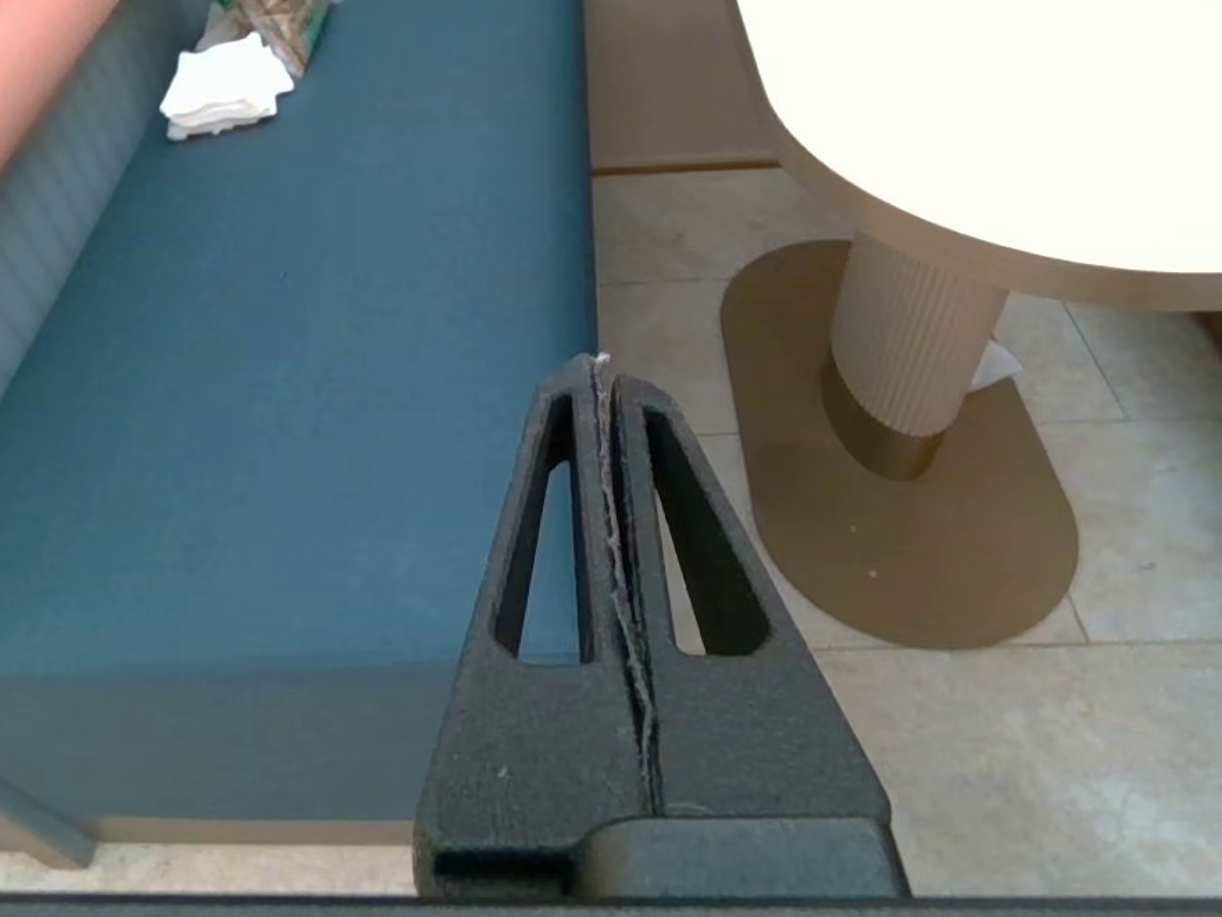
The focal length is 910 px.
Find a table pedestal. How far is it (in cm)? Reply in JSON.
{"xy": [908, 346], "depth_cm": 105.4}
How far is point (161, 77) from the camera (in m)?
1.088
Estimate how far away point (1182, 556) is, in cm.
111.5
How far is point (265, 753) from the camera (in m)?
0.712
